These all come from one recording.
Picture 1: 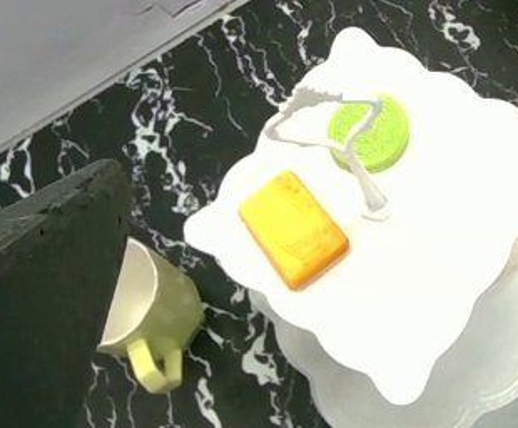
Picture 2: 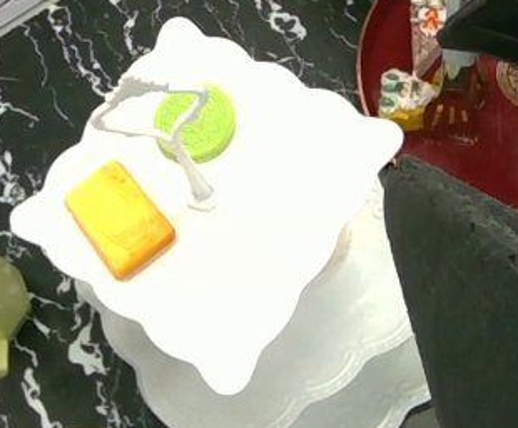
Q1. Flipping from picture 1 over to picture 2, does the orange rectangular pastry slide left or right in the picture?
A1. left

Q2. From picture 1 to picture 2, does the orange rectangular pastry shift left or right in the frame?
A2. left

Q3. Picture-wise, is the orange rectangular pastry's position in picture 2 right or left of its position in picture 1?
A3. left

